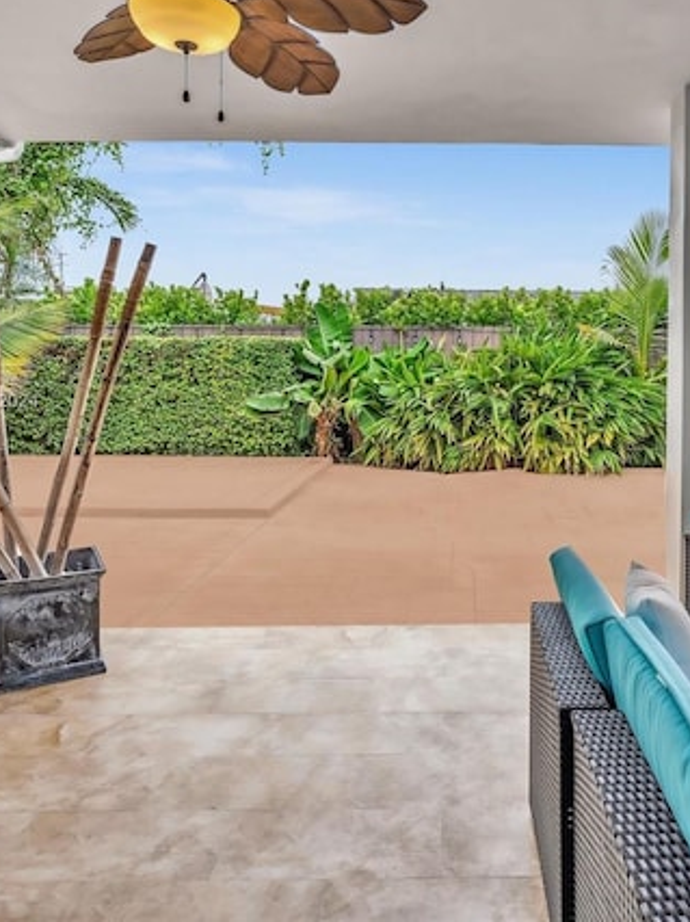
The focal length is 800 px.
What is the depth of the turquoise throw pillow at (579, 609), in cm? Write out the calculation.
Opposite edges: (555, 549), (610, 687)
Actual size ~ 34.2 cm
Apparent size = sqrt((610 - 555)**2 + (687 - 549)**2) = 149 px
Depth = focal length * actual size / apparent size = 800 * 34.2 / 149 = 183.6 cm
